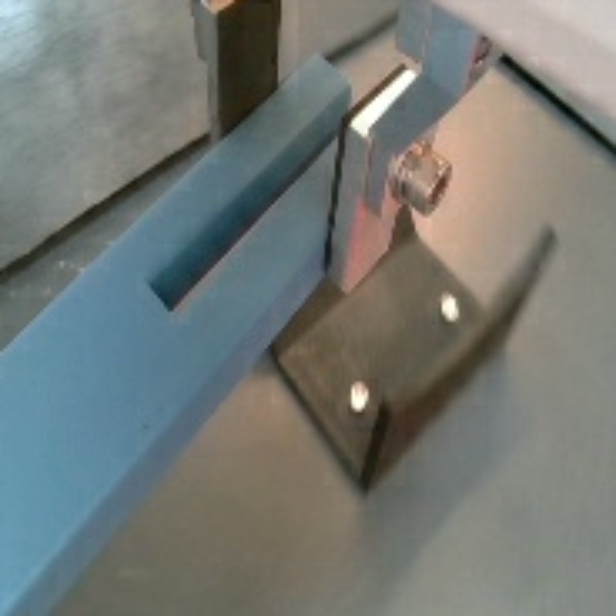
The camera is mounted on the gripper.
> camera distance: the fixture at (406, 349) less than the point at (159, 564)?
No
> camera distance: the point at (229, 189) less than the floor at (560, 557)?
Yes
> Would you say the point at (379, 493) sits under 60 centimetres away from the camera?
Yes
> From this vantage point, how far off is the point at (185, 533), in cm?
Looks like 27.0 centimetres.
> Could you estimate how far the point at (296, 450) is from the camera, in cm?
That's 29.5 centimetres.
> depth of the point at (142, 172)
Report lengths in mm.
It's roughly 368 millimetres from the lens.
